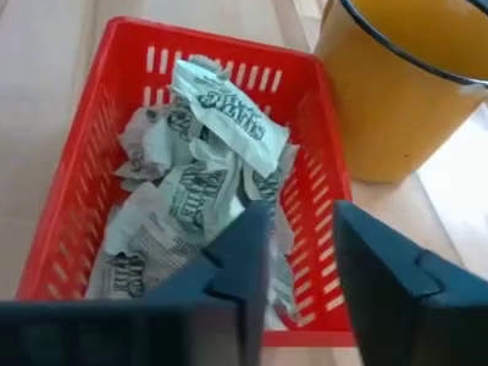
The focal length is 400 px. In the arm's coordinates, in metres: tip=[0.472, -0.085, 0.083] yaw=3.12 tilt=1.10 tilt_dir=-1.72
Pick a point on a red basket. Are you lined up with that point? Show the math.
Red basket: at (84, 181)
Going straight down, the gripper lands at: (245, 330)
Gap right in the image ≈ -0.074 m
Gap up in the image ≈ 0.034 m
Image right, in the arm's axes = (cos(yaw), sin(yaw)) = (cos(3.12), sin(3.12)) = (-1.000, 0.022)
Image up, in the arm's axes = (-sin(yaw), cos(yaw)) = (-0.022, -1.000)
Move = gap right × image right + gap up × image up = -0.074 × (-1.000, 0.022) + 0.034 × (-0.022, -1.000) = (0.073, -0.036) m
Target = tip + move = (0.472, -0.085) + (0.073, -0.036) = (0.545, -0.121) m
Distance to move = √(0.073² + (-0.036)²) = 0.081 m
Lined up (within 0.02 m)? 0.081 ≥ 0.02, so no
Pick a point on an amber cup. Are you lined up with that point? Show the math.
Amber cup: at (420, 65)
Going straight down, the gripper lands at: (245, 330)
Gap right in the image ≈ 0.056 m
Gap up in the image ≈ 0.087 m
Image right, in the arm's axes = (cos(yaw), sin(yaw)) = (cos(3.12), sin(3.12)) = (-1.000, 0.022)
Image up, in the arm's axes = (-sin(yaw), cos(yaw)) = (-0.022, -1.000)
Move = gap right × image right + gap up × image up = 0.056 × (-1.000, 0.022) + 0.087 × (-0.022, -1.000) = (-0.058, -0.086) m
Target = tip + move = (0.472, -0.085) + (-0.058, -0.086) = (0.414, -0.171) m
Distance to move = √((-0.058)² + (-0.086)²) = 0.104 m
Lined up (within 0.02 m)? 0.104 ≥ 0.02, so no
